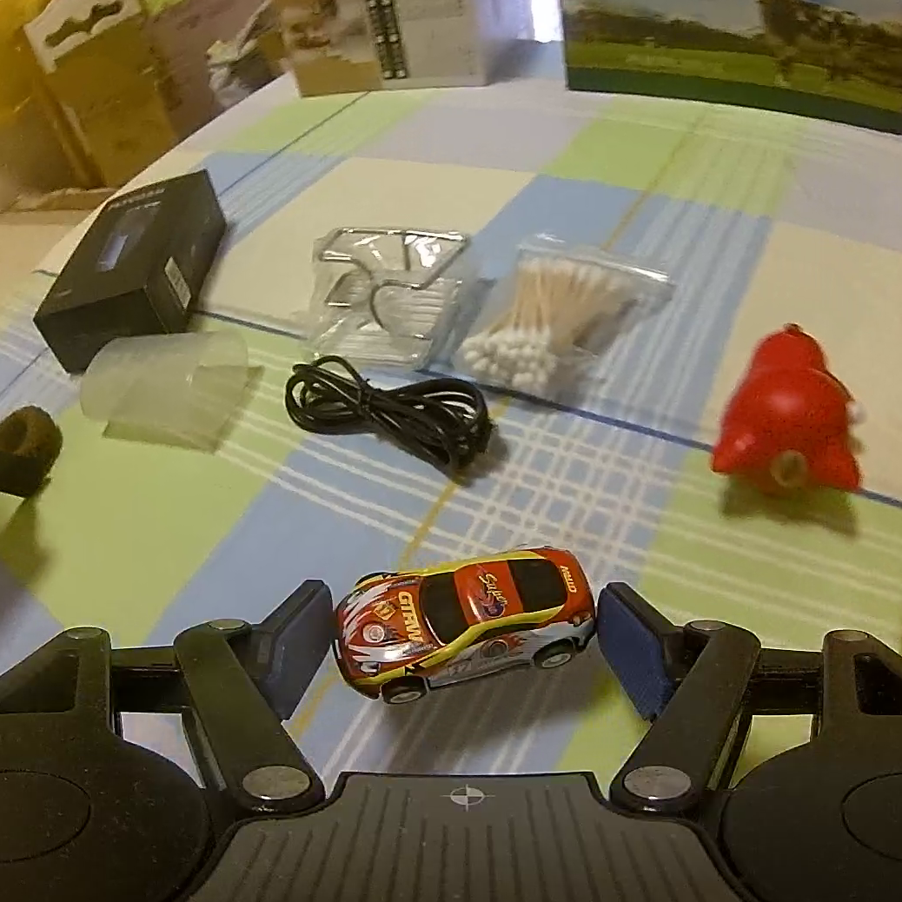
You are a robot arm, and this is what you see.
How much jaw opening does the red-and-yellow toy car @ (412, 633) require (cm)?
Approx. 2.4 centimetres

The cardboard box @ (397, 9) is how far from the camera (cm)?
Approx. 44.6 centimetres

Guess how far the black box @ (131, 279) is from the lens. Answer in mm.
Approx. 292 millimetres

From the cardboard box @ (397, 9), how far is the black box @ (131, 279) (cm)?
Approx. 33.2 centimetres

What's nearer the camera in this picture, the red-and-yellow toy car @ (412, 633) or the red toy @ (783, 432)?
The red-and-yellow toy car

